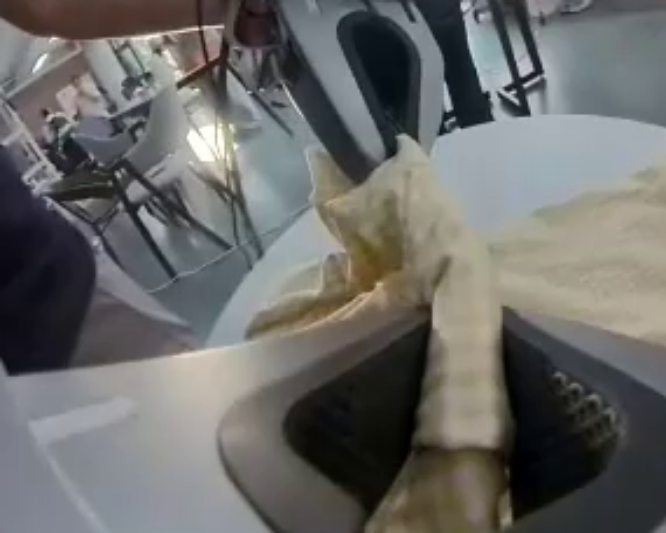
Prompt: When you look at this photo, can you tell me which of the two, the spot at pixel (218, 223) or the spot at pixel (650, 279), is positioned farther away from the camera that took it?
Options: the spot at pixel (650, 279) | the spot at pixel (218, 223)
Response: the spot at pixel (218, 223)

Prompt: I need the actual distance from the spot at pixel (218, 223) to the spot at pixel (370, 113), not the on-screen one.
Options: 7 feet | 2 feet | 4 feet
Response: 7 feet

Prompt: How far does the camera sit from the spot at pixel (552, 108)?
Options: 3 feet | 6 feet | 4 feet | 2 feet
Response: 4 feet

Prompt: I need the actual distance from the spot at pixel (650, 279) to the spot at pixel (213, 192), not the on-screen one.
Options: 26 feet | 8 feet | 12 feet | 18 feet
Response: 8 feet

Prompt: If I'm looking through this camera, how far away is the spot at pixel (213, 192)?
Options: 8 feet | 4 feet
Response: 8 feet

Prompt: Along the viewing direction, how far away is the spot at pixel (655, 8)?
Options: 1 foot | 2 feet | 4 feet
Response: 4 feet

